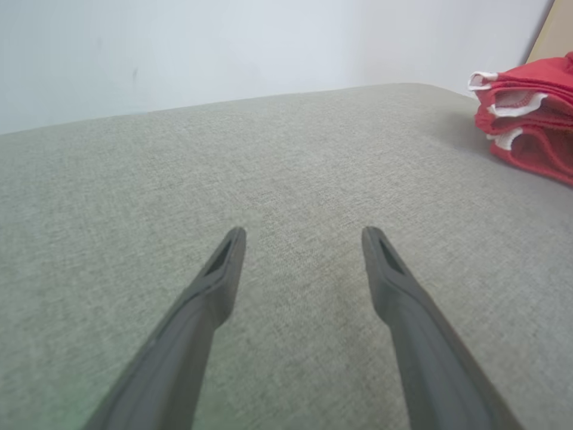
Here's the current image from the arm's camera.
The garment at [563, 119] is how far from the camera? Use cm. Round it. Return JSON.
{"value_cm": 19}
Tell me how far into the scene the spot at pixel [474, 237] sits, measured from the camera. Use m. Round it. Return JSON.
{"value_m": 0.15}
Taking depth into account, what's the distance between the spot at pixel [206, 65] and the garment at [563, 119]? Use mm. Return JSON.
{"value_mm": 442}
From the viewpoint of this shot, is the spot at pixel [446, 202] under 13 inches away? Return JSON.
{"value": true}
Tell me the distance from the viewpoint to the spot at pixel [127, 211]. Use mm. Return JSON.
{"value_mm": 142}
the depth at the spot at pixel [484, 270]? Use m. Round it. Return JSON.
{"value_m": 0.13}
